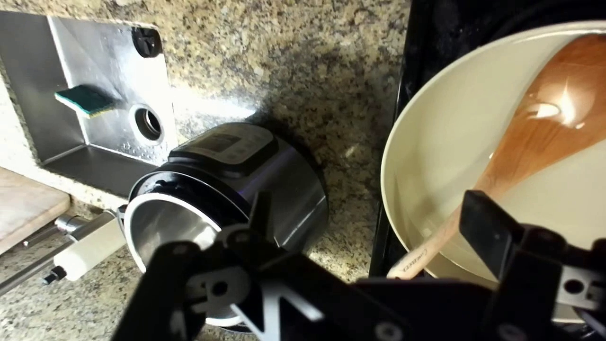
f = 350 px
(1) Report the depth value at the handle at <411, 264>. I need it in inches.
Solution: around 14.6 in
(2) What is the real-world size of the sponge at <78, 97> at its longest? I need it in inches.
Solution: around 4.9 in
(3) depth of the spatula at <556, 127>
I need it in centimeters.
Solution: around 31.2 cm
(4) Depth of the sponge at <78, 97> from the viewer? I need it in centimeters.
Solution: around 90.5 cm
